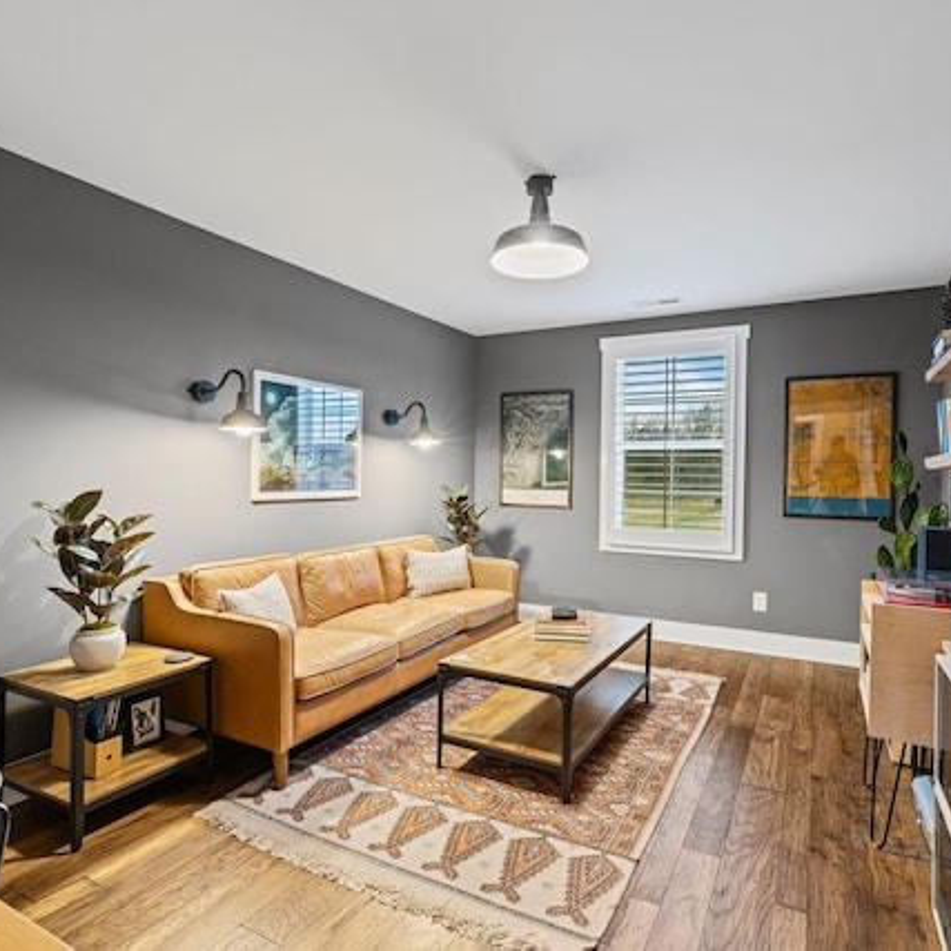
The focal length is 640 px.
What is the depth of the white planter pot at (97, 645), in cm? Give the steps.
Edges: (68, 648), (126, 647)
Actual size ≈ 21.5 cm
Size in pixels = √((126 − 68)² + (648 − 647)²) = 58 px
Distance from the camera = focal length × actual size ÷ size in pixels = 640 × 21.5 ÷ 58 = 237.2 cm
